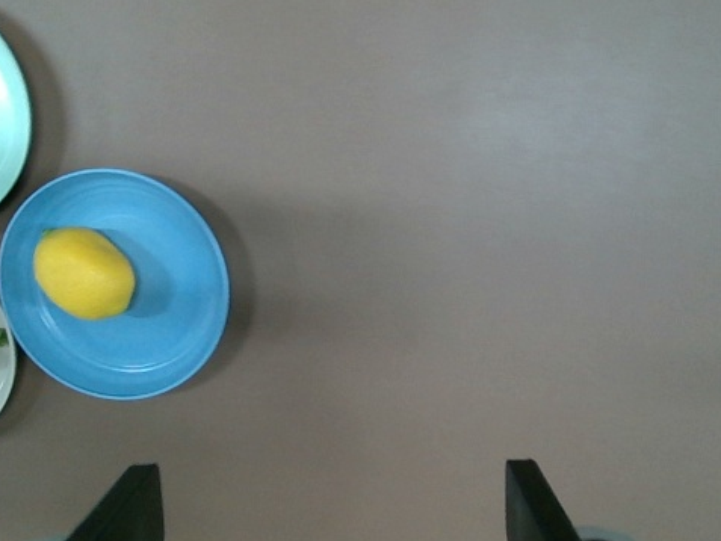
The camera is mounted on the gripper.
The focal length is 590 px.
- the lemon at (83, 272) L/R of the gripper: left
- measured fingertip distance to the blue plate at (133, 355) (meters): 0.393
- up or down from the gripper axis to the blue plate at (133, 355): down
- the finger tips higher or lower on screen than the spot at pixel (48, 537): higher
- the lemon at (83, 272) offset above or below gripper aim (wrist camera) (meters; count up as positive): 0.015
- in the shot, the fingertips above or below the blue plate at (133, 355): below
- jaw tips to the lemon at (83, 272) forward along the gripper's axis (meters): 0.283
